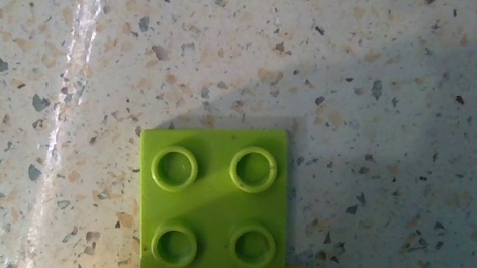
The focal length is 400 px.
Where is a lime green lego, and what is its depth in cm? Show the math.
Pixel: (215, 186)
Opposite edges: (142, 255), (284, 256)
Size in the image = √((284 − 142)² + (256 − 255)²) = 142 px
Real size ≈ 3.0 cm
Depth = focal length × real size ÷ size in the image = 400 × 3.0 ÷ 142 = 8.5 cm
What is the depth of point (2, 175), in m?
0.094
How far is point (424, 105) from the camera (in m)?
0.094
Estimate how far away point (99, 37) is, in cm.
9.3
